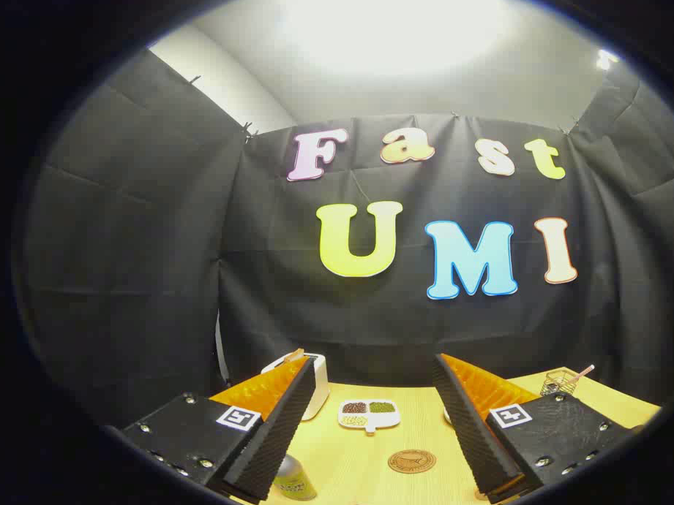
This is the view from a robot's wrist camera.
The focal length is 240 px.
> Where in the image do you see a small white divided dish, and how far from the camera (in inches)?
[369, 414], 18.0 inches
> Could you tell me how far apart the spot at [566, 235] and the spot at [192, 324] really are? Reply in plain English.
59.1 inches or so.
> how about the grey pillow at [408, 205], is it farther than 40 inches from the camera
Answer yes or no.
The camera can't see the grey pillow from here.
